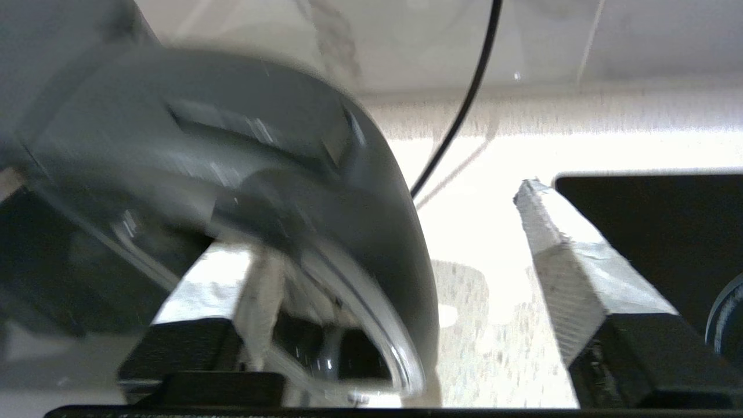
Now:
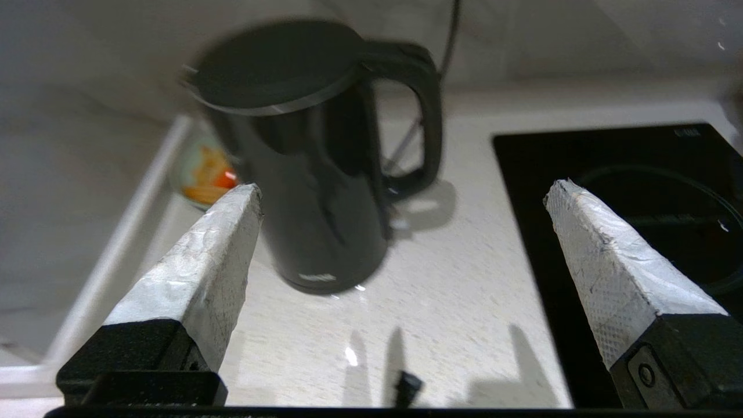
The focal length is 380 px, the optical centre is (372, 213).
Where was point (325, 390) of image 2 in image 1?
out of view
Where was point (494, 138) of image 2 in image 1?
[557, 180]
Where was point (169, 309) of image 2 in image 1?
on the gripper
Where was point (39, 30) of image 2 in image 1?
out of view
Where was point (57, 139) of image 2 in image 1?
out of view
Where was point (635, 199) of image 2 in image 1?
out of view
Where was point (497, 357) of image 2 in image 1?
out of view
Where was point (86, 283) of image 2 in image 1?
out of view
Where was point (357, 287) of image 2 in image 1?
out of view
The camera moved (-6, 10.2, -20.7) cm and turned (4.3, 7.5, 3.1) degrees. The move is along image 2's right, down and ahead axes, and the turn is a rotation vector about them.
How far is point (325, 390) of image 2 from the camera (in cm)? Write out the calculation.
In image 1: out of view, so can't triangulate
Depth: about 35.4 cm
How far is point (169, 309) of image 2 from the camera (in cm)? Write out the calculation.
In image 1: it moves with the camera, so can't triangulate
Depth: about 8.0 cm
